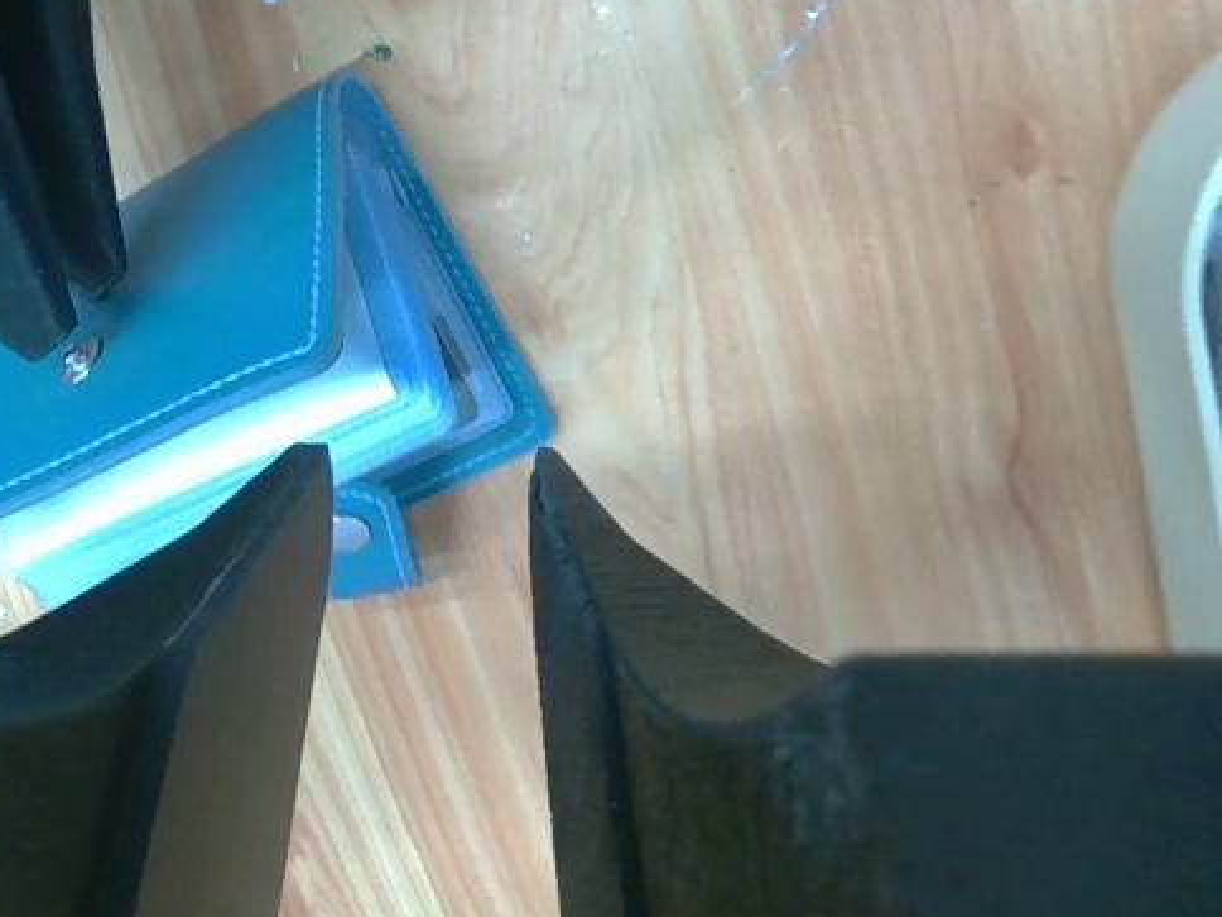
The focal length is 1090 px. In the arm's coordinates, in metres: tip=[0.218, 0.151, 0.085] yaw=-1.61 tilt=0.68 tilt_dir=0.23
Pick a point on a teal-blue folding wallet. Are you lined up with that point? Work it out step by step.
Teal-blue folding wallet: pixel (299, 327)
Going straight down, the gripper lands at: (507, 354)
Gap right in the picture ≈ -0.019 m
Gap up in the picture ≈ 0.018 m
Picture right, in the arm's axes = (cos(yaw), sin(yaw)) = (cos(-1.61), sin(-1.61)) = (-0.039, -0.999)
Picture up, in the arm's axes = (-sin(yaw), cos(yaw)) = (0.999, -0.039)
Move = gap right × picture right + gap up × picture up = -0.019 × (-0.039, -0.999) + 0.018 × (0.999, -0.039) = (0.019, 0.018) m
Goal = tip + move = (0.218, 0.151) + (0.019, 0.018) = (0.237, 0.169) m
Distance to move = √(0.019² + 0.018²) = 0.026 m
Lined up (within 0.02 m)? 0.026 ≥ 0.02, so no
